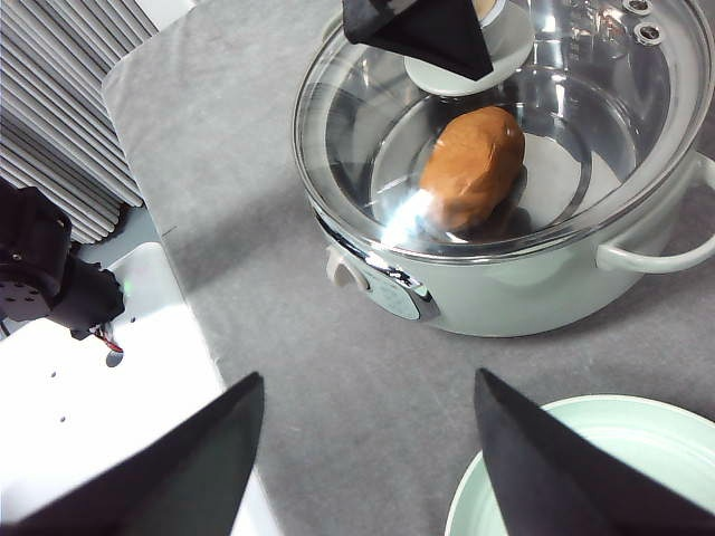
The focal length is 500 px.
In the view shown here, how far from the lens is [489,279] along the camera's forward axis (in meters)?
0.270

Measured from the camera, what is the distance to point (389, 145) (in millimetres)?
417

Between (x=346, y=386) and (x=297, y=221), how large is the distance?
0.169 metres

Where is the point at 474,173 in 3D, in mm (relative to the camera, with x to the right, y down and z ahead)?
(67, -59, 319)

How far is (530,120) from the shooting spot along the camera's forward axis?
0.400m

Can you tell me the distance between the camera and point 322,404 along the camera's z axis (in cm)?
39.2

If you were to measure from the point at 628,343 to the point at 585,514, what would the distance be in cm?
30.7

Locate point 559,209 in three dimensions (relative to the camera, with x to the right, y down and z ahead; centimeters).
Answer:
(13.7, -4.1, 36.2)

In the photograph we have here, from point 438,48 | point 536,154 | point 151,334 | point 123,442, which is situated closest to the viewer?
point 438,48

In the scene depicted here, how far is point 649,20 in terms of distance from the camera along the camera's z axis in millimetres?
288

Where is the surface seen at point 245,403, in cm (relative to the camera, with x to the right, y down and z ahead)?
(-2.6, 2.9, 10.7)

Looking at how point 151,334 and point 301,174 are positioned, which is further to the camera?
point 151,334

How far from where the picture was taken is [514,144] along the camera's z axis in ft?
1.106

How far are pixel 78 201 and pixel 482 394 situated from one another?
1.703m

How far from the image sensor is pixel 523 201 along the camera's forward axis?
0.377m

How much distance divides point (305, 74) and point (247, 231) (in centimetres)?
18.5

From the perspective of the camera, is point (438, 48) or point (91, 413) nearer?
point (438, 48)

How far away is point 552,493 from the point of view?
3.27 inches

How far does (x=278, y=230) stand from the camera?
0.481 meters

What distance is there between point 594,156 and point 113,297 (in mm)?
446

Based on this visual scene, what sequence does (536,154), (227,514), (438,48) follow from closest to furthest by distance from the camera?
(227,514)
(438,48)
(536,154)

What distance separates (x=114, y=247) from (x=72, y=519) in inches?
69.80

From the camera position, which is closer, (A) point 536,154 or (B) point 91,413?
(A) point 536,154
